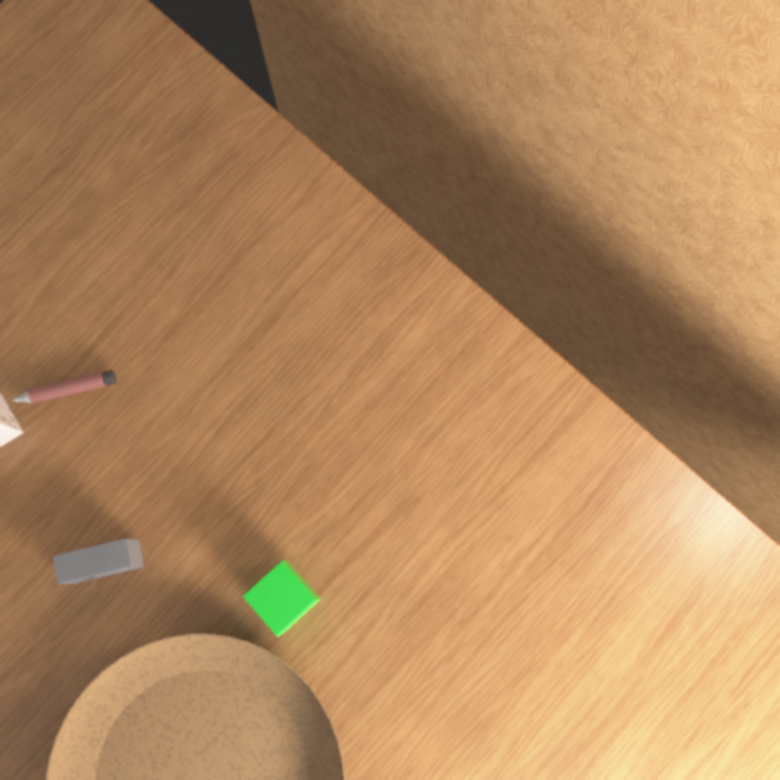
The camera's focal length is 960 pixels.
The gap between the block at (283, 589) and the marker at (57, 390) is 22 cm.
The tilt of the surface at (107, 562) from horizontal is 1 deg.
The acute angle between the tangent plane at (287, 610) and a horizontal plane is 0 deg.
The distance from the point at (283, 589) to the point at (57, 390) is 27 cm.
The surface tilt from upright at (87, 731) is 61 deg.
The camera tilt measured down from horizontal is 79 deg.
